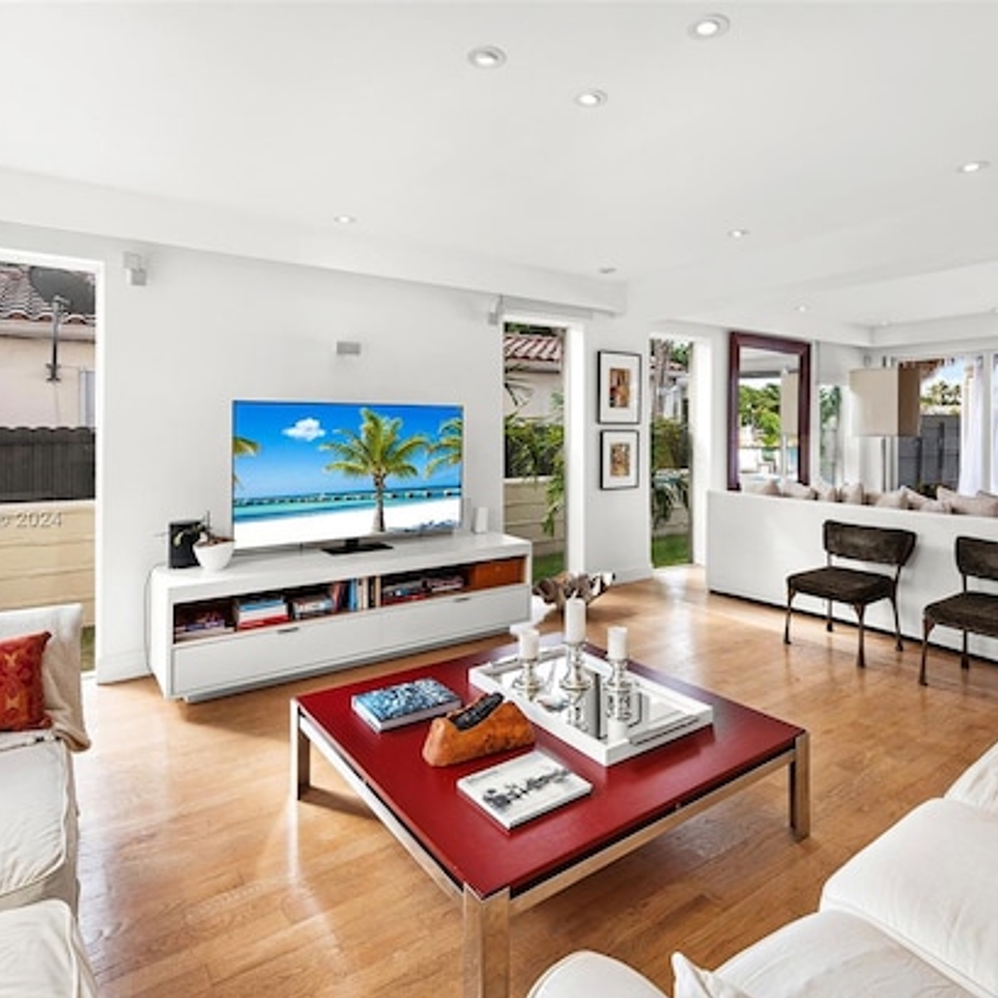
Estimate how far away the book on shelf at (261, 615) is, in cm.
363.3
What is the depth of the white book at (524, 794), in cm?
189.5
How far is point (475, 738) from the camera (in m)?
2.10
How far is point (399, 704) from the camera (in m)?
2.41
